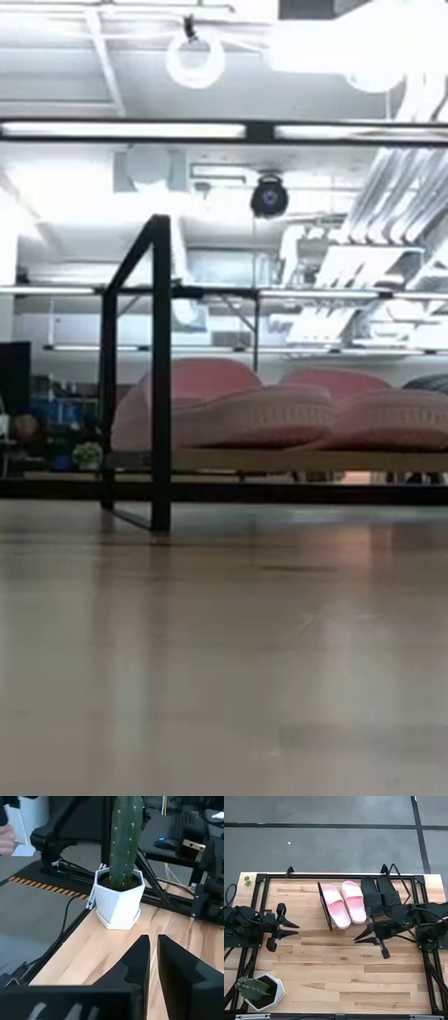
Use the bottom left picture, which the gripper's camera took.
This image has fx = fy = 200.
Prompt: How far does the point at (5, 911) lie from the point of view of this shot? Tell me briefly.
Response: 1.817 metres, roughly.

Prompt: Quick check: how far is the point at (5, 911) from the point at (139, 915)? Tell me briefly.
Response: roughly 1.537 metres

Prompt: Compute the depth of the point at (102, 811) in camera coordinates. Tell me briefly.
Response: I'd estimate 0.582 metres.

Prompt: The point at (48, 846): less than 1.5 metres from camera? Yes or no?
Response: Yes.

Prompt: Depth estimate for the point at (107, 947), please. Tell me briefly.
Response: Its depth is about 0.540 metres.

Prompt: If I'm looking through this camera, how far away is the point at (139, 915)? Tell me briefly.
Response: Looks like 0.627 metres.

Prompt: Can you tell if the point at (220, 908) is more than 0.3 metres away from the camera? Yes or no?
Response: Yes.

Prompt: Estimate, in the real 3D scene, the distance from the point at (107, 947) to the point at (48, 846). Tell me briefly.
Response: It's about 0.429 metres.

